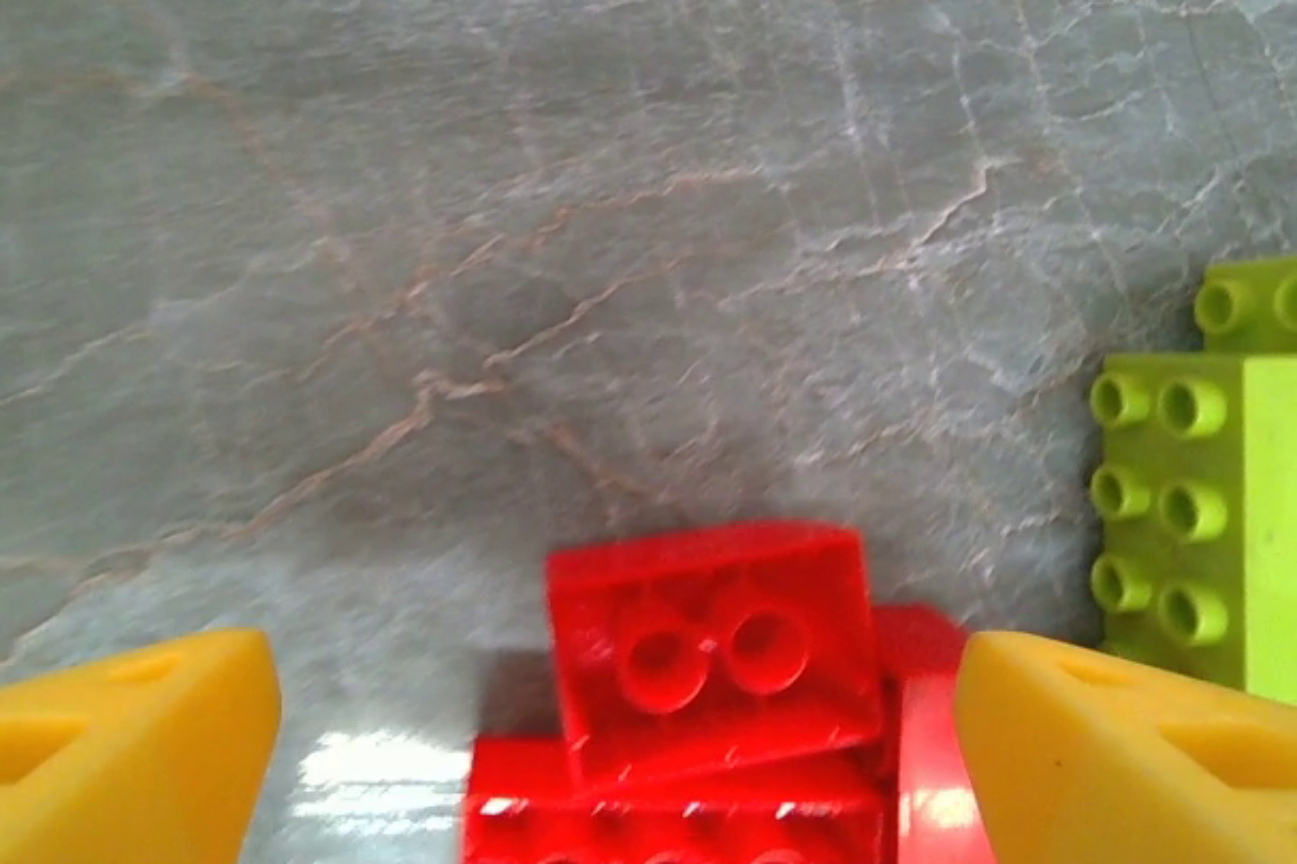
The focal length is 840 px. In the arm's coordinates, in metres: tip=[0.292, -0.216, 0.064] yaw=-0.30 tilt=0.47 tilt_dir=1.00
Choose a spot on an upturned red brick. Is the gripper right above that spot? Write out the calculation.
Upturned red brick: pixel (715, 647)
Where the gripper would land: (589, 597)
Error right in the picture ≈ 0.018 m
Error up in the picture ≈ -0.009 m
Picture right, in the arm's axes = (cos(yaw), sin(yaw)) = (cos(-0.30), sin(-0.30)) = (0.955, -0.296)
Picture up, in the arm's axes = (-sin(yaw), cos(yaw)) = (0.296, 0.955)
Move = error right × picture right + error up × picture up = 0.018 × (0.955, -0.296) + (-0.009) × (0.296, 0.955) = (0.015, -0.014) m
Target = tip + move = (0.292, -0.216) + (0.015, -0.014) = (0.307, -0.230) m
Length of the move = √(0.015² + (-0.014)²) = 0.021 m
Lined up (within 0.02 m)? 0.021 ≥ 0.02, so no
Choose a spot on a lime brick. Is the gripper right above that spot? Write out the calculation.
Lime brick: pixel (1202, 519)
Where the gripper would land: (589, 597)
Error right in the picture ≈ 0.093 m
Error up in the picture ≈ 0.009 m
Picture right, in the arm's axes = (cos(yaw), sin(yaw)) = (cos(-0.30), sin(-0.30)) = (0.955, -0.296)
Picture up, in the arm's axes = (-sin(yaw), cos(yaw)) = (0.296, 0.955)
Move = error right × picture right + error up × picture up = 0.093 × (0.955, -0.296) + 0.009 × (0.296, 0.955) = (0.091, -0.019) m
Target = tip + move = (0.292, -0.216) + (0.091, -0.019) = (0.383, -0.235) m
Length of the move = √(0.091² + (-0.019)²) = 0.093 m
Lined up (within 0.02 m)? 0.093 ≥ 0.02, so no
